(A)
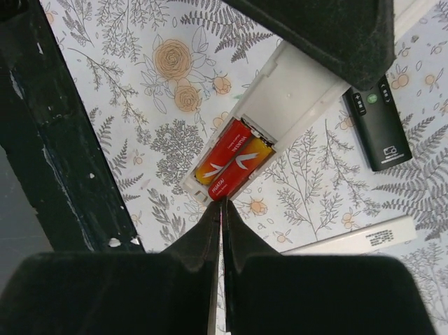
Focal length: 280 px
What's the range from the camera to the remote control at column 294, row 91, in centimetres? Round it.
It's roughly 10 cm from the lens.
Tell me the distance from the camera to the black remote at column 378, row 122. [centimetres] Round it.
The camera is 26 cm from the black remote at column 378, row 122.
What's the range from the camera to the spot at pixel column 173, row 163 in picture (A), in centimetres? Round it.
It's roughly 31 cm from the lens.
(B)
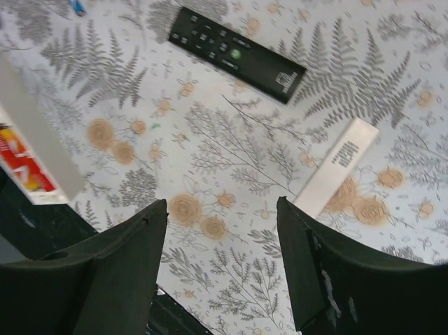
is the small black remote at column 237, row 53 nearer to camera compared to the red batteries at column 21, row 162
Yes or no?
no
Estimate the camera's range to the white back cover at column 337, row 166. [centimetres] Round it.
Estimated at 28 cm.
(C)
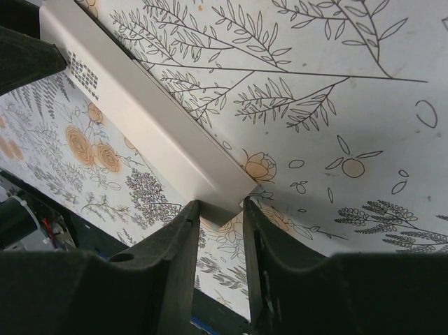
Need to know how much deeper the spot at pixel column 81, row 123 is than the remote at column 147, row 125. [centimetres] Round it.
Depth difference is 9 cm.
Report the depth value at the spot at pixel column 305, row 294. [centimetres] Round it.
I'd estimate 5 cm.
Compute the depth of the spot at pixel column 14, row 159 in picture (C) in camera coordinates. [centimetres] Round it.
It's roughly 38 cm from the lens.
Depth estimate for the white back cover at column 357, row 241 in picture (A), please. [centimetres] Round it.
About 31 cm from the camera.
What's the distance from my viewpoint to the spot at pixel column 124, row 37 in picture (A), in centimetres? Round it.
28 cm from the camera.
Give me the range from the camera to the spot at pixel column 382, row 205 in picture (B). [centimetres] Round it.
Somewhere near 28 cm.
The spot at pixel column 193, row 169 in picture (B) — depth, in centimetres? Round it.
Its depth is about 33 cm.
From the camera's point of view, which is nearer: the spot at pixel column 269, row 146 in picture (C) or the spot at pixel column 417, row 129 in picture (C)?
The spot at pixel column 417, row 129 in picture (C) sits closer.
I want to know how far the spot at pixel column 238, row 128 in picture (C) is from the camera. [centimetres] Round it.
14 cm from the camera.
